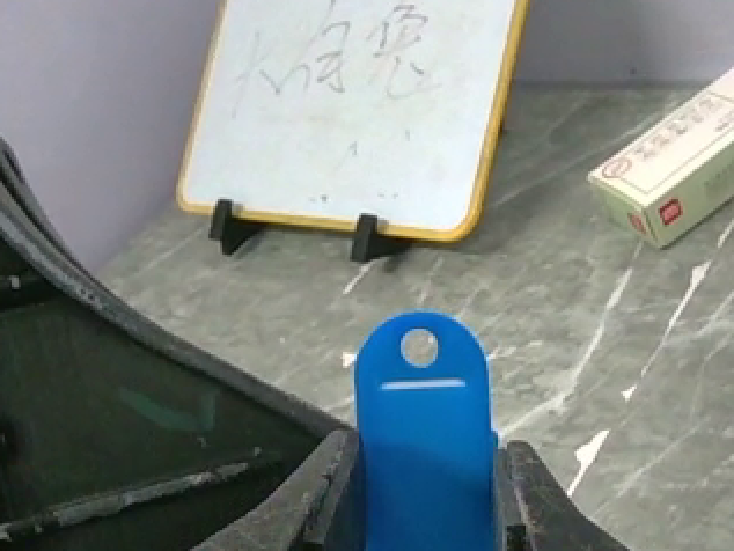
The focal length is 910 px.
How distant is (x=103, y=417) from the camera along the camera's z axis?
0.158m

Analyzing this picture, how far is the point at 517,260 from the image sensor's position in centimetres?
54.1

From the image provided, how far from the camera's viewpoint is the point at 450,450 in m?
0.146

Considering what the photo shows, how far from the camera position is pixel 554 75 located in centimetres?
69.7

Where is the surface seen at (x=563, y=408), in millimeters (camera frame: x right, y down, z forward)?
(97, 65, 437)

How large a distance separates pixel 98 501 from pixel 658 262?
391 mm

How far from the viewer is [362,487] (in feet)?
0.472

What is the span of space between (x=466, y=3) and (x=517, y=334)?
0.717ft

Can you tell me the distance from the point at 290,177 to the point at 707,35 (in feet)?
0.978

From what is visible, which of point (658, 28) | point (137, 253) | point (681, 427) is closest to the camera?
point (681, 427)

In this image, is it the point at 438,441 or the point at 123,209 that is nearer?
the point at 438,441

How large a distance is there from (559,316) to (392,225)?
0.443 feet

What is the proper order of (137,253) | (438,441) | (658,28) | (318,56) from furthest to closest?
(137,253), (318,56), (658,28), (438,441)

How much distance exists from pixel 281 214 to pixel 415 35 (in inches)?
6.01

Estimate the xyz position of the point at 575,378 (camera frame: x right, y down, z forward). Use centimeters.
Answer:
(10.5, 5.2, 44.9)

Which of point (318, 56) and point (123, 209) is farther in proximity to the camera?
point (123, 209)

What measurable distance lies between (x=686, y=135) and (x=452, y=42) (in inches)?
6.38

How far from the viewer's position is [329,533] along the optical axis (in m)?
0.107

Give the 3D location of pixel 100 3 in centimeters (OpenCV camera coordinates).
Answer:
(-21.6, -22.2, 79.3)

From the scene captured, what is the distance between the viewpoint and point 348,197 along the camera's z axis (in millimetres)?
609

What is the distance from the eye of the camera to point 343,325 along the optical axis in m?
0.573

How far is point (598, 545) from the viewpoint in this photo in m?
0.092

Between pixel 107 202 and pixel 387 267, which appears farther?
pixel 107 202
